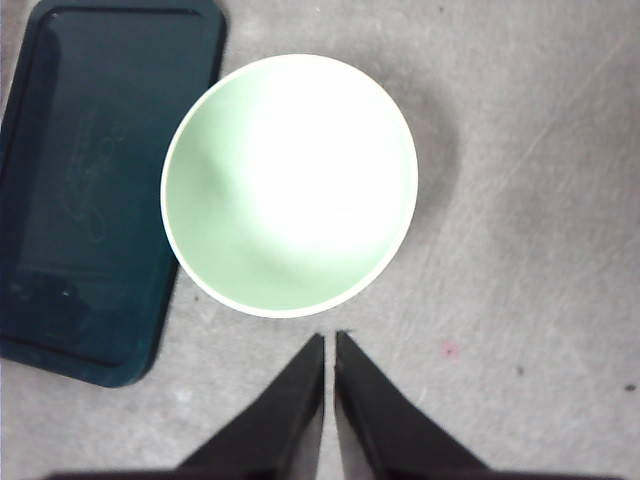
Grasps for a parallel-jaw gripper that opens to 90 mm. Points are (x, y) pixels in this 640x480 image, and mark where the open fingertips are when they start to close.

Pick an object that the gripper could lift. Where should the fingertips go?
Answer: [[205, 297], [245, 252]]

